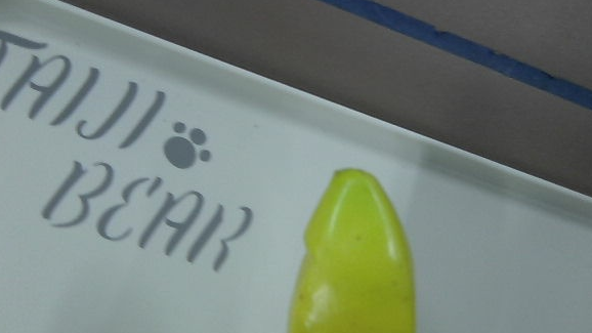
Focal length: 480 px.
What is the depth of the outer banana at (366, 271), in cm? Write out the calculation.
Real span ≈ 3.3 cm
Endpoints: (300, 271), (412, 271)
Apparent span = 412 - 300 = 112 px
Depth = focal length · real span / apparent span = 480 · 3.3 / 112 = 14.1 cm
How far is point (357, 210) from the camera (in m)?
0.138
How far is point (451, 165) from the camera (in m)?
0.224
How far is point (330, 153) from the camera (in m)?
0.217
